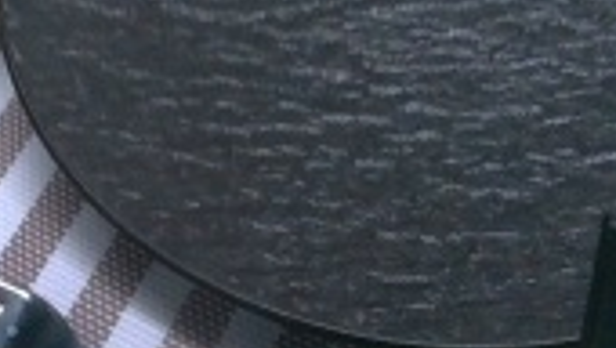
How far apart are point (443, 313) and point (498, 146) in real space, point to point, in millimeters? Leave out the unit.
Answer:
46
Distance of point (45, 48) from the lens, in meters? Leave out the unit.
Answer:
0.183
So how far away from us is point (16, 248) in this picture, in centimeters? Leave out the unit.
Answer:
18.1
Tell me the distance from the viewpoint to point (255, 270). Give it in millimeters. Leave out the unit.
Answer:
163
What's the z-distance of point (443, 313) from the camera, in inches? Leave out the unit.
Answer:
6.4
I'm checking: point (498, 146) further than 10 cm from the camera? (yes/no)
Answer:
Yes.
